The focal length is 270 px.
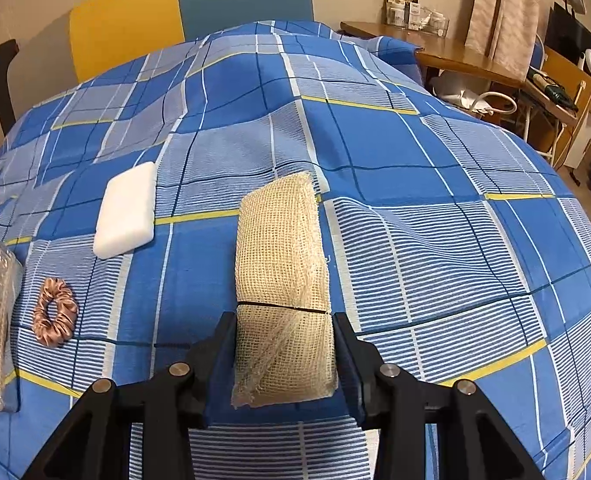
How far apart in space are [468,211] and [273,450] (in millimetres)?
254

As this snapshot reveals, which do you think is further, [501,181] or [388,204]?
[501,181]

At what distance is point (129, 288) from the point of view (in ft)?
0.590

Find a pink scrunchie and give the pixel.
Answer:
(55, 311)

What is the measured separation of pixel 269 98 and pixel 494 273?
314mm

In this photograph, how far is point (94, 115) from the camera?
0.393 m

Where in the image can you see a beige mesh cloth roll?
(280, 282)

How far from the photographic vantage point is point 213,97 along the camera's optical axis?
34.3cm

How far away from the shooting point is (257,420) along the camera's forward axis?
0.422 ft

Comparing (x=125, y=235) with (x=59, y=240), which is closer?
(x=125, y=235)

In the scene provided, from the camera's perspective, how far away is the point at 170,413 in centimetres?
5.3

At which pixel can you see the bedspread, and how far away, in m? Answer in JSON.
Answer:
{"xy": [441, 248], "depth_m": 0.195}

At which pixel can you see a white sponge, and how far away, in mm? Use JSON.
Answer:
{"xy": [126, 215], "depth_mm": 185}

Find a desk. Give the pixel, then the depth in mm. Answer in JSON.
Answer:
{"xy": [463, 52], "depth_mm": 750}

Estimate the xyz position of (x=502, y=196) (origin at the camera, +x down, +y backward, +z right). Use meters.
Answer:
(-0.050, -0.233, 0.234)

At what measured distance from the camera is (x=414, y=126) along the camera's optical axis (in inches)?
11.69

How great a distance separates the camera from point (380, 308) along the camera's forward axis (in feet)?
0.559

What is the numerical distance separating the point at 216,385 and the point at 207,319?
103 millimetres

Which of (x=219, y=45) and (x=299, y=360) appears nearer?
(x=299, y=360)

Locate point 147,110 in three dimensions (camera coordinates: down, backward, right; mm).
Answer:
(-238, -389, -265)

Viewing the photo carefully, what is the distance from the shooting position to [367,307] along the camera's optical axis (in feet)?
0.562

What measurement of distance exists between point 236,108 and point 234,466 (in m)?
0.379
